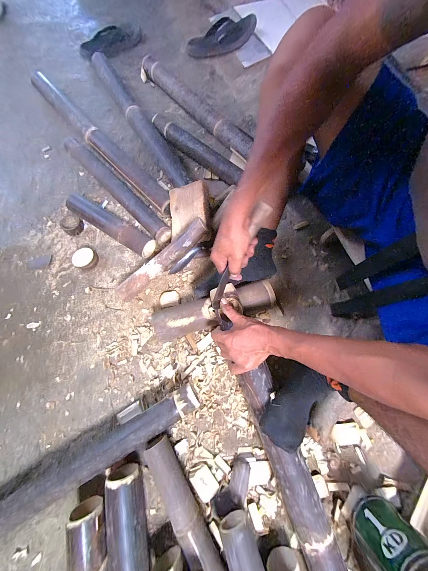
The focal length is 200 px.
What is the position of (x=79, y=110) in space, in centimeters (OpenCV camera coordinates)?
(-49.3, -63.8, 70.5)

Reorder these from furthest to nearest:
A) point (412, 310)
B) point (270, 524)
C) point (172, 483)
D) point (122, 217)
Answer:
1. point (122, 217)
2. point (270, 524)
3. point (172, 483)
4. point (412, 310)

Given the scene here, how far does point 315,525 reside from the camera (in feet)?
1.212

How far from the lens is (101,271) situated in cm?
57.0

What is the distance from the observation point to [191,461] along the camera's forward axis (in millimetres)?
443

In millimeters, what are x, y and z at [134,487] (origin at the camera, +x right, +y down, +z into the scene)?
(-152, 384, 383)

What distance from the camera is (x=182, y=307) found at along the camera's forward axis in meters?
0.503

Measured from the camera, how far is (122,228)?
0.543 m

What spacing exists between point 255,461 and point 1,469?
0.541 meters

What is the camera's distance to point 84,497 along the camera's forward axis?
41.4 cm

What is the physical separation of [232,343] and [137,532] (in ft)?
1.217

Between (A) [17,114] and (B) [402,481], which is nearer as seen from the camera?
(B) [402,481]

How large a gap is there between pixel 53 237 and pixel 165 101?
2.151 ft

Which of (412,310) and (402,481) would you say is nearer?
(412,310)

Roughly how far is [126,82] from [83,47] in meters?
0.273

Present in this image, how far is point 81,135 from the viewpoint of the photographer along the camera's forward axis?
2.251 ft

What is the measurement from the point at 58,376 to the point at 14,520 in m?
0.236

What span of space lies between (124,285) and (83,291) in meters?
0.146

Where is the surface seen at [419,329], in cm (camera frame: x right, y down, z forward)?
(32.2, 6.9, 32.8)

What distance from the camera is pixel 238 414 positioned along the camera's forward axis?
480mm

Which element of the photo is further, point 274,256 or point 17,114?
point 17,114

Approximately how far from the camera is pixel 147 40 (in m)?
0.828

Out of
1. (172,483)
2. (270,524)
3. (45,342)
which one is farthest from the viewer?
(45,342)
